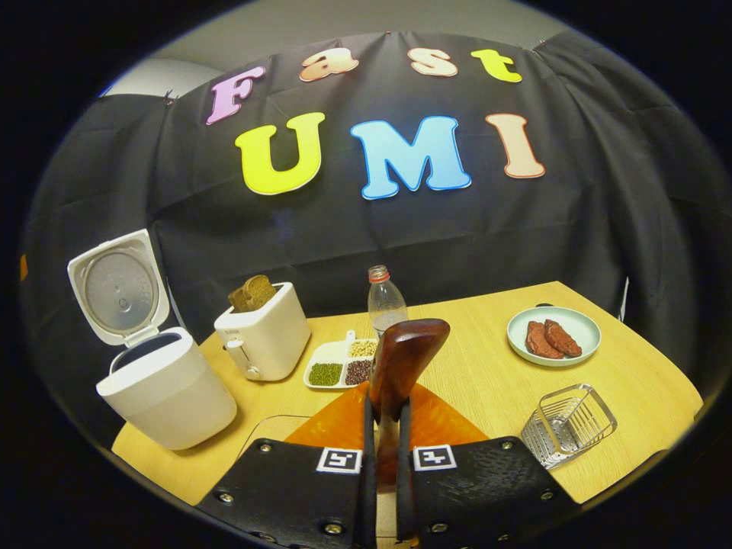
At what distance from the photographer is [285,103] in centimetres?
62.2

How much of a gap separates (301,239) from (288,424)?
0.594m

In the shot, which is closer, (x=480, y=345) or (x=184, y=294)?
(x=480, y=345)

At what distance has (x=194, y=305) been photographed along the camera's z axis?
2.642 feet

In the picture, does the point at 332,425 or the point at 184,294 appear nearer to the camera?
the point at 332,425

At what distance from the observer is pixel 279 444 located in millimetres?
65

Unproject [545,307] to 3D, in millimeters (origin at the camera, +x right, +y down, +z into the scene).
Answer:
(388, 81, 424)

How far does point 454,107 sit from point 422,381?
2.905 feet

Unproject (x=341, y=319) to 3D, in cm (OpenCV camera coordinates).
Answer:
(-6.8, 14.2, 67.1)

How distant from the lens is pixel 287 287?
53.8 cm

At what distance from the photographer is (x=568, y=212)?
24.12 inches

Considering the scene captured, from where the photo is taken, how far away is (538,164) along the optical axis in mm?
593

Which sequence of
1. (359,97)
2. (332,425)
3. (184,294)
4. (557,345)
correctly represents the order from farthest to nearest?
(184,294) > (359,97) > (557,345) > (332,425)

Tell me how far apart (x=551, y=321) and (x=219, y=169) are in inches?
42.94

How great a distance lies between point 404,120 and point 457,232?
450 millimetres

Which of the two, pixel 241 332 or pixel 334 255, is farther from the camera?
pixel 334 255

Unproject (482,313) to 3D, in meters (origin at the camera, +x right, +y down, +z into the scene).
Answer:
(0.279, 0.105, 0.538)

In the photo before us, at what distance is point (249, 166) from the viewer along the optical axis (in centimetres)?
67.8

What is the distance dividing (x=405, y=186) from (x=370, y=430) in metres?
0.712

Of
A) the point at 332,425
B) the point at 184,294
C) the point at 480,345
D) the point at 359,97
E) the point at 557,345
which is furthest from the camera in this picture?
the point at 184,294

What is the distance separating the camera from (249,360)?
0.409m

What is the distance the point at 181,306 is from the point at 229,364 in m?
0.524

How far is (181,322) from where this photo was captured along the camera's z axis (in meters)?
0.808
